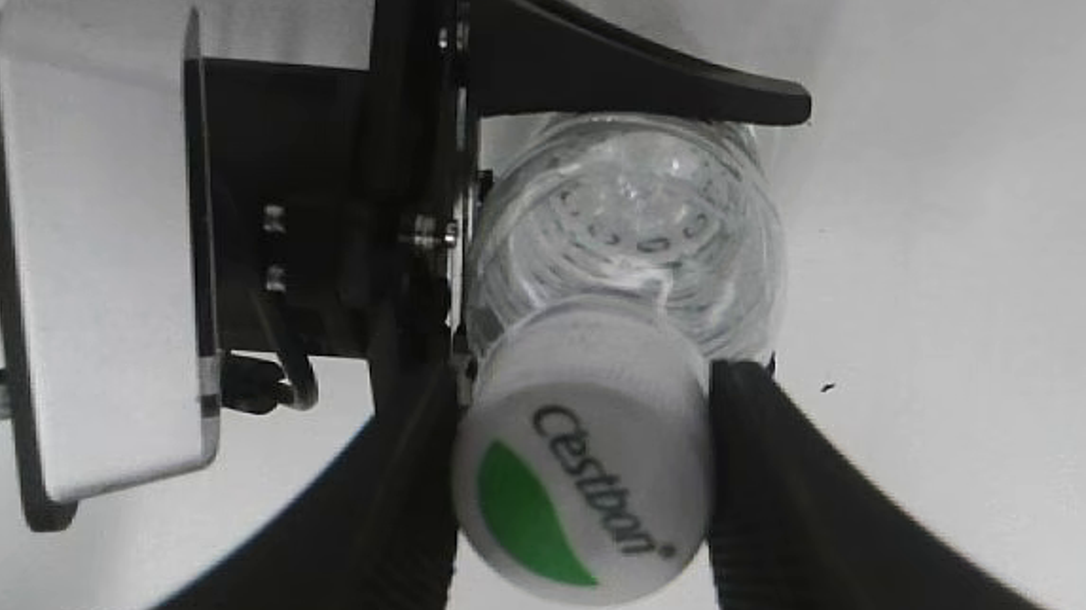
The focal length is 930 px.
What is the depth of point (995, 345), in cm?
26.7
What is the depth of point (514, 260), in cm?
16.6
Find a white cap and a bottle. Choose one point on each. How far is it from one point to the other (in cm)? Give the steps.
White cap: pixel (584, 448), depth ~ 10.4 cm
Bottle: pixel (626, 268), depth ~ 16.4 cm
Gap in the image plane ~ 1.9 cm
Depth gap = 16.4 - 10.4 = 6.0 cm
Straight-line distance = sqrt(gap in the image plane**2 + depth gap**2) = sqrt(1.9**2 + 6.0**2) = 6.3 cm
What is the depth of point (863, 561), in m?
0.07
